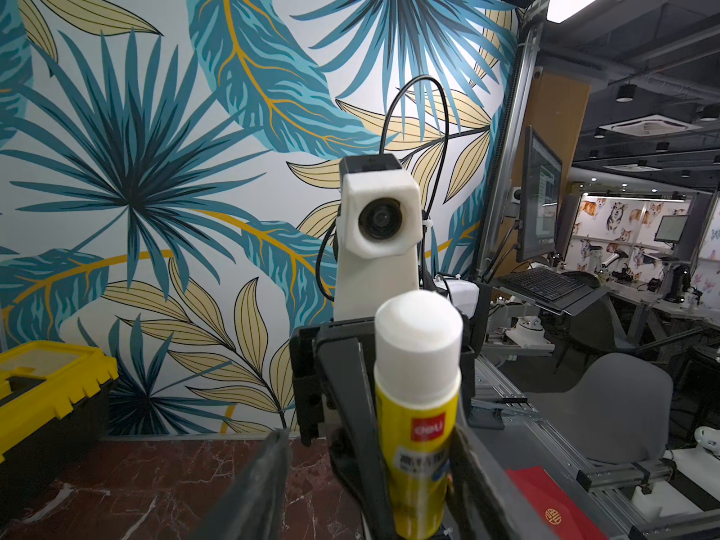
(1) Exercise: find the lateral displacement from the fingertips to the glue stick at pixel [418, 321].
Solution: 1.3 cm to the right
